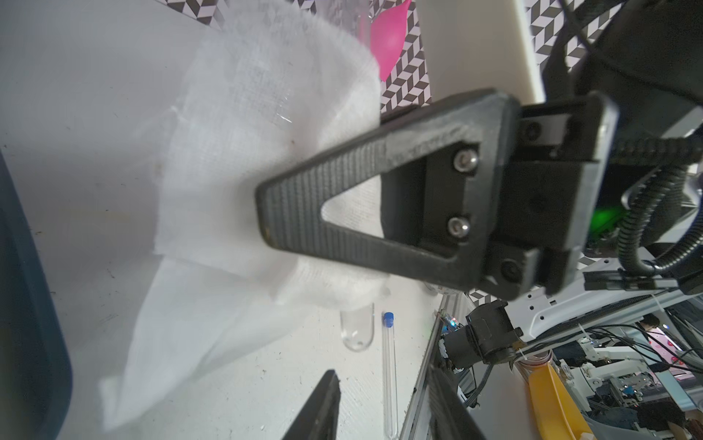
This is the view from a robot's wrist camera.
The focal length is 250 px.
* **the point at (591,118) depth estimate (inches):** 3.0
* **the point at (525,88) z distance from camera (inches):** 3.8
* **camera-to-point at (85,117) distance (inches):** 9.2
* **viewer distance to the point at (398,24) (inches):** 18.2
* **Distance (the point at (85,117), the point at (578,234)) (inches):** 15.2
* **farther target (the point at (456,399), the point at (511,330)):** point at (511,330)
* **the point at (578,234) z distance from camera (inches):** 3.3
